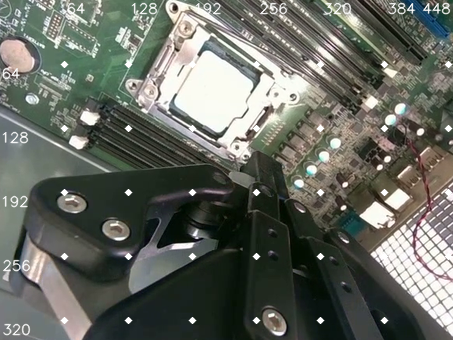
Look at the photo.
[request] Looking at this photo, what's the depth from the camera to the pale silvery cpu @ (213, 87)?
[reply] ~8.1 inches.
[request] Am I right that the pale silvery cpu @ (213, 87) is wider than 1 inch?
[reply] Yes.
